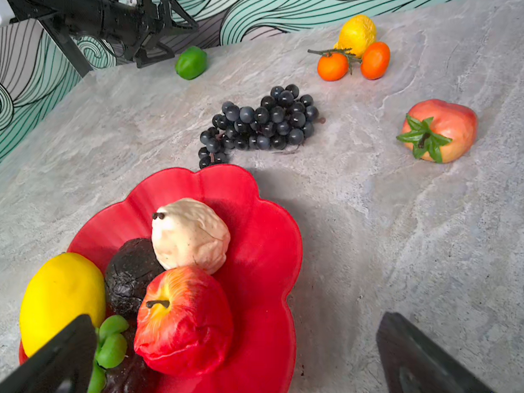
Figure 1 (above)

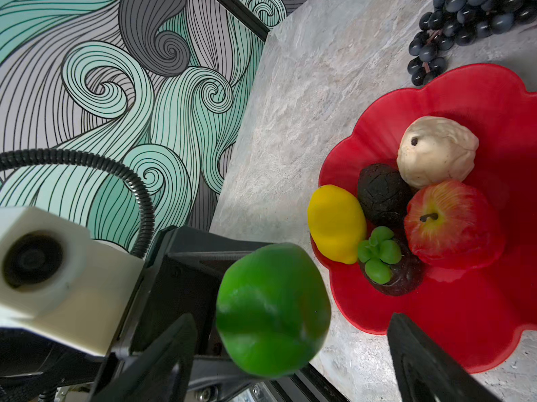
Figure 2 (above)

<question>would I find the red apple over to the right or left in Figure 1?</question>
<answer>left</answer>
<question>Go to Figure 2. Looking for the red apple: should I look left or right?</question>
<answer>right</answer>
